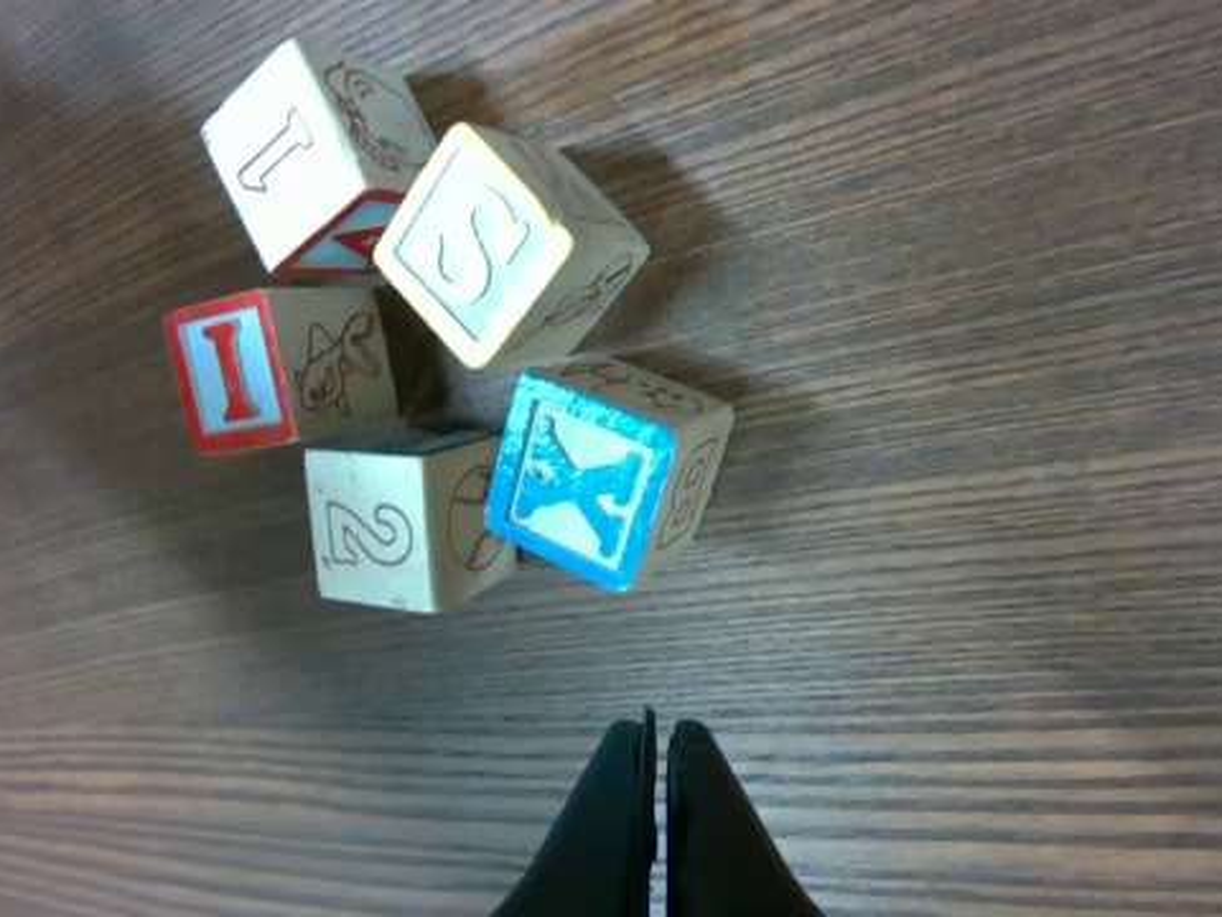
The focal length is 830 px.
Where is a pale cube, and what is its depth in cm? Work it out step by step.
Position in the image: (299, 138)
Opposite edges: (258, 254), (356, 64)
Size in pixels = √((356 − 258)² + (254 − 64)²) = 214 px
Physical size ≈ 3.9 cm
Distance = focal length × physical size / size in pixels = 830 × 3.9 / 214 = 15.1 cm
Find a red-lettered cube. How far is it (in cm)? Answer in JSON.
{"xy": [238, 370], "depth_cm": 16.0}
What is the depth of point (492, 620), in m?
0.185
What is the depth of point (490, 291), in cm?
13.4
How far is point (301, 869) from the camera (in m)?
0.229
